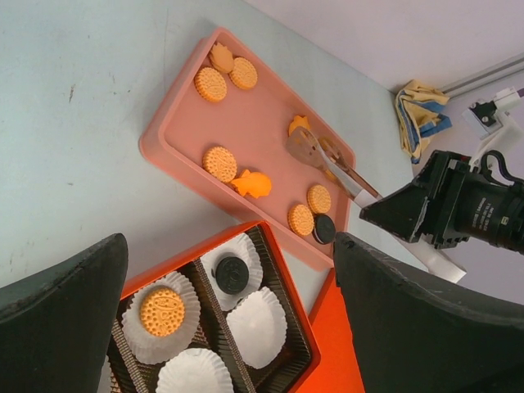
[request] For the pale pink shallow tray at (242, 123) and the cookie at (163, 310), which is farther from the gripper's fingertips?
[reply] the pale pink shallow tray
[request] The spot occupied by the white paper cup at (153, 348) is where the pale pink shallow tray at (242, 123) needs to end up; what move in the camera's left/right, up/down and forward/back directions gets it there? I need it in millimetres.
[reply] left: 95 millimeters, then down: 261 millimeters, then back: 145 millimeters
